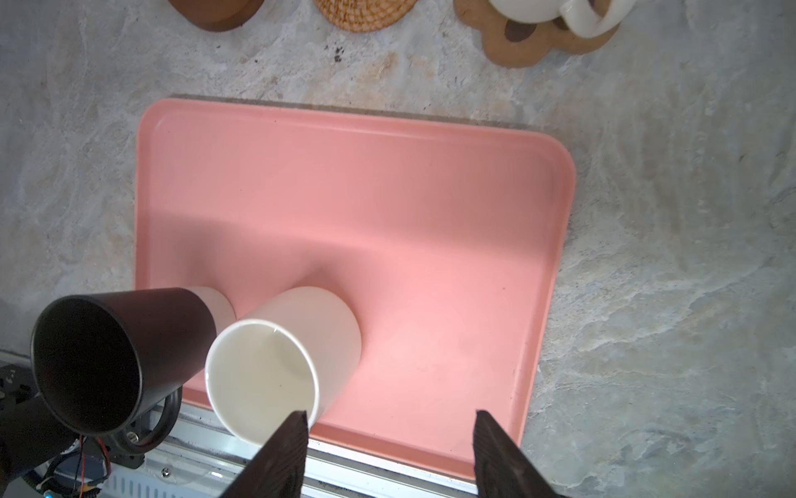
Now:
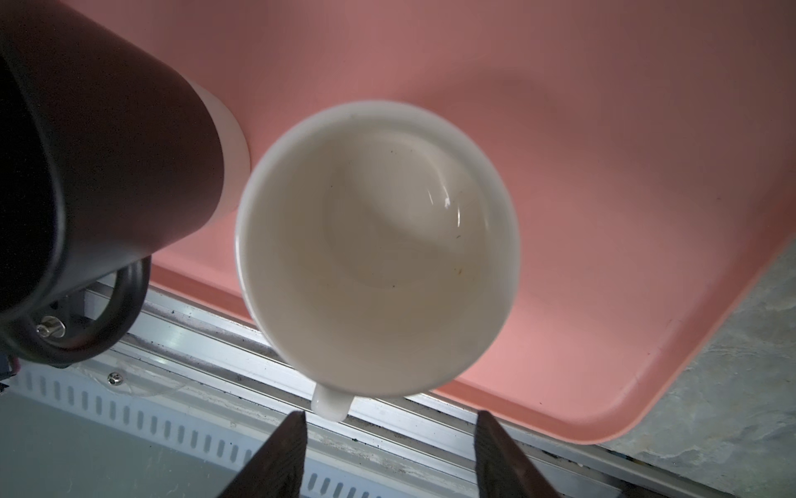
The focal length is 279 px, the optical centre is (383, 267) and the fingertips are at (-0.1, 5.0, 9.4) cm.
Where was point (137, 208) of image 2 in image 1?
[172, 366]
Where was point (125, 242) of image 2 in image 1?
[170, 381]
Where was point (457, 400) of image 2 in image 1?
[392, 457]
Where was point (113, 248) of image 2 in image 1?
[164, 385]
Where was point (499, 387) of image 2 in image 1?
[418, 442]
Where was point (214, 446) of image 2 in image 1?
out of view
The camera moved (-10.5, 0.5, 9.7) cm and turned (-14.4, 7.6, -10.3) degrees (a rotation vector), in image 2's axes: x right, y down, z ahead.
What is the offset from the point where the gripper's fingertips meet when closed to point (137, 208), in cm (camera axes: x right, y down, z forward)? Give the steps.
Same point in image 1: (172, 366)
Lens distortion: small, but non-square pixels can throw off triangulation
Depth by eye ~ 8.8 cm
Right of the camera = (x - centre x) * depth / focal length = (137 - 383) * 8.8 / 279 = -7.8 cm
Down from the camera = (y - centre y) * depth / focal length = (208 - 267) * 8.8 / 279 = -1.9 cm
From the fingertips = (right, down, depth) - fingertips = (-7.8, -1.9, 8.8) - (-0.1, 5.0, 9.4) = (-7.7, -6.9, -0.6) cm
Would closing now pinch that exact spot? no
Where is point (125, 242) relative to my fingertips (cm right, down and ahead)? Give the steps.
Same point in image 1: (170, 381)
Lens distortion: small, but non-square pixels can throw off triangulation
Depth by eye ~ 8.8 cm
Right of the camera = (x - centre x) * depth / focal length = (125 - 383) * 8.8 / 279 = -8.1 cm
Down from the camera = (y - centre y) * depth / focal length = (242 - 267) * 8.8 / 279 = -0.8 cm
From the fingertips = (right, down, depth) - fingertips = (-8.1, -0.8, 8.8) - (-0.1, 5.0, 9.4) = (-8.0, -5.8, -0.6) cm
Would closing now pinch that exact spot? no
